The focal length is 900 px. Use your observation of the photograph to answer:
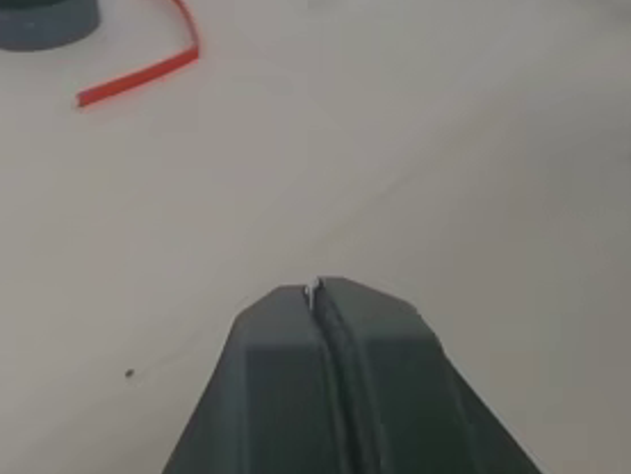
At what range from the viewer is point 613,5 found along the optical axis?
1.511 ft

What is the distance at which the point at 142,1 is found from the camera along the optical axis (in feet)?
1.709

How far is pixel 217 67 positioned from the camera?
43.7cm

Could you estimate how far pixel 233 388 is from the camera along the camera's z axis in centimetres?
7.0

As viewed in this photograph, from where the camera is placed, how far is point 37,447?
23.8 centimetres

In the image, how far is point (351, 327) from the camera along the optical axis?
76mm

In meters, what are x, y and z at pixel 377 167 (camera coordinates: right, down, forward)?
(0.023, -0.026, 0.345)

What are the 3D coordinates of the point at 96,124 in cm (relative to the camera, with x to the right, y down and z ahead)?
(-9.7, -5.0, 39.6)

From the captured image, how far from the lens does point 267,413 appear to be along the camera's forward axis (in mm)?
67

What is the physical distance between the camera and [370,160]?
0.350 metres

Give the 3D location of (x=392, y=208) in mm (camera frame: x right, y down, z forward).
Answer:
(27, -10, 322)

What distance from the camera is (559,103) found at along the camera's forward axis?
38.0cm
